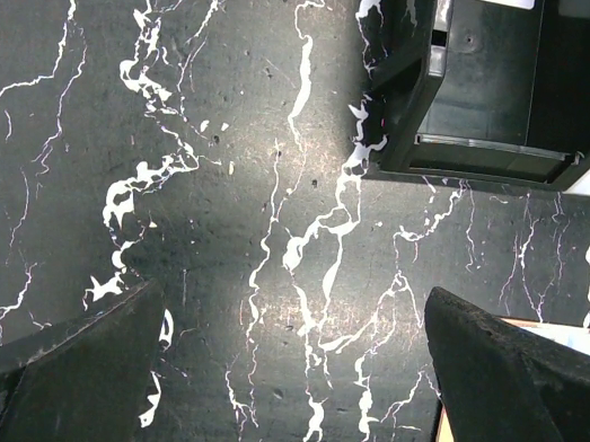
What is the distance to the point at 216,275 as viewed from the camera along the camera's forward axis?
0.265 metres

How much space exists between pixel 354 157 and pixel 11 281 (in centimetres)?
21.2

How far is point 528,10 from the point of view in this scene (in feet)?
0.927

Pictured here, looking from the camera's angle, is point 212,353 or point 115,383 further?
point 212,353

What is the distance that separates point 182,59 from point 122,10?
41 mm

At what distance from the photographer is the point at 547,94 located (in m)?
0.274

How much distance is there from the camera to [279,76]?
0.265m

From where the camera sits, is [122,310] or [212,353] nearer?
[122,310]

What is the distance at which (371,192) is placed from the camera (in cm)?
27.7

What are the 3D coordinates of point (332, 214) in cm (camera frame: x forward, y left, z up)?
(27.4, -2.3, 0.4)

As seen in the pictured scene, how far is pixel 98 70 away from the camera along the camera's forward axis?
0.817 ft

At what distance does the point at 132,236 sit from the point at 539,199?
0.263 meters

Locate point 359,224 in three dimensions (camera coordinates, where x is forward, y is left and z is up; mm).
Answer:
(277, -40, -3)

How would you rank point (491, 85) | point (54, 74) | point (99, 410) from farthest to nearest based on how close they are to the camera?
point (491, 85) > point (54, 74) > point (99, 410)

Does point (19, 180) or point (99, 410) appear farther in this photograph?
point (19, 180)

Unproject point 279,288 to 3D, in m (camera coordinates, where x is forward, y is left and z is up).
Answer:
(0.272, 0.010, -0.041)

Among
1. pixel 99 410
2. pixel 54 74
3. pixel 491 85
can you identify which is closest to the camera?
pixel 99 410

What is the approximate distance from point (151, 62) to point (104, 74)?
27 millimetres

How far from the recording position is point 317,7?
0.872ft

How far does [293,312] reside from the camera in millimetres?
274

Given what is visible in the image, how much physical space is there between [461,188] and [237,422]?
8.15 inches

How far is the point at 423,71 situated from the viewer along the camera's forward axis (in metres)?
0.198

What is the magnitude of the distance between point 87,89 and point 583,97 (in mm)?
277
